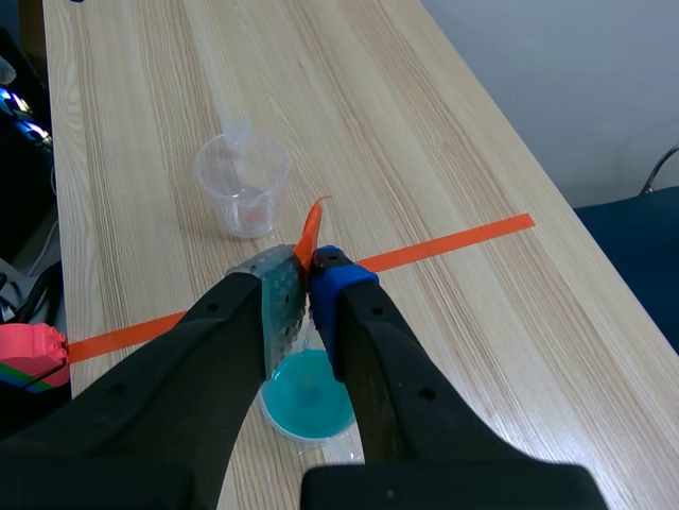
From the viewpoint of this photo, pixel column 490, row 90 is 976 millimetres away.
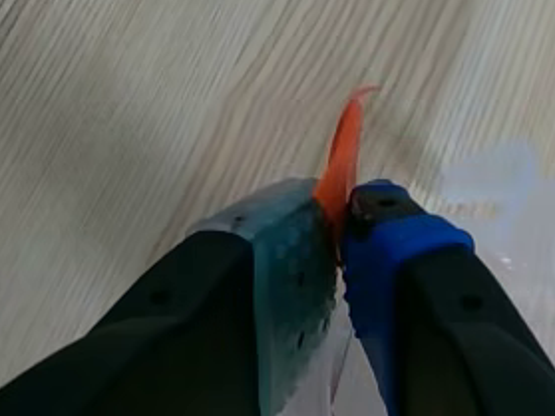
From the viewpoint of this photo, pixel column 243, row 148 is 285 millimetres away.
